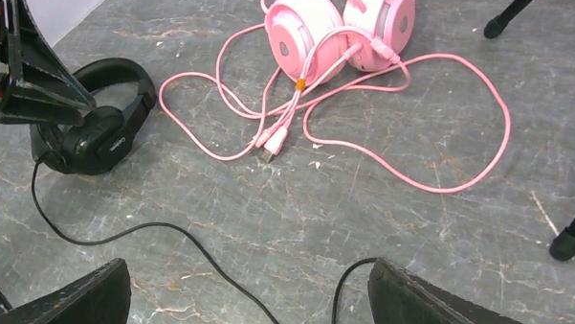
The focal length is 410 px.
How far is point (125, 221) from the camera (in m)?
0.476
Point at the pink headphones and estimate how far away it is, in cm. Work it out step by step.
Position in the image: (304, 23)
Endpoints: (269, 36), (409, 36)
Size in pixels = 409 − 269 = 140 px
True size ≈ 15.3 cm
Distance = focal length × true size ÷ size in pixels = 410 × 15.3 ÷ 140 = 44.8 cm
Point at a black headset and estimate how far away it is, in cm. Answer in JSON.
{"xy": [84, 150], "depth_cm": 46.4}
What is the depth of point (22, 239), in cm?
50.4
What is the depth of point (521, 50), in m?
0.447
